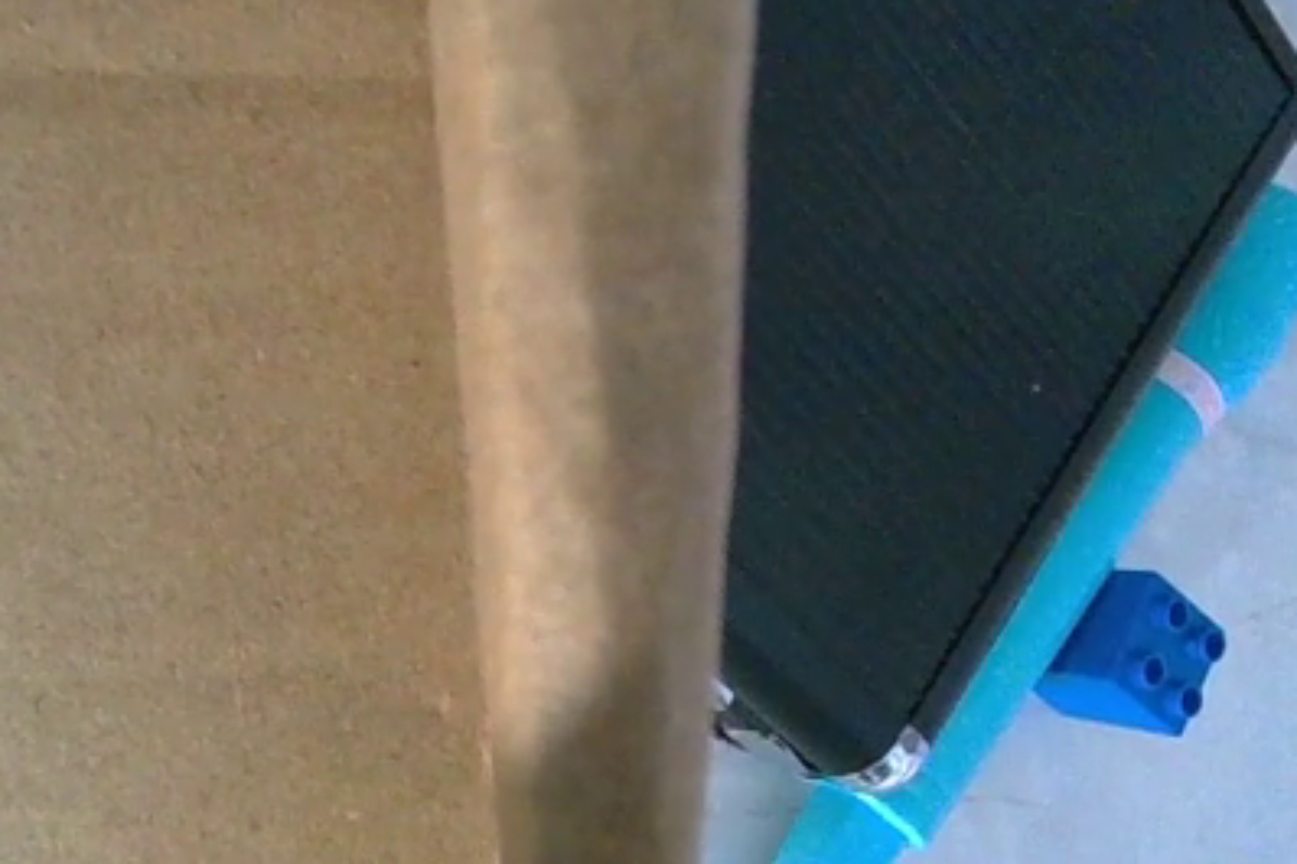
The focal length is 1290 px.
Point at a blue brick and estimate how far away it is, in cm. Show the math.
Position in the image: (1138, 656)
Edges: (1101, 721), (1183, 599)
Size in the image = √((1183 - 1101)² + (721 - 599)²) = 147 px
Physical size ≈ 3.8 cm
Depth = focal length × physical size / size in the image = 1290 × 3.8 / 147 = 33.3 cm
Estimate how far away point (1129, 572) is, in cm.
32.5
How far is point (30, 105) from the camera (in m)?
0.23
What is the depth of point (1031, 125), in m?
0.26
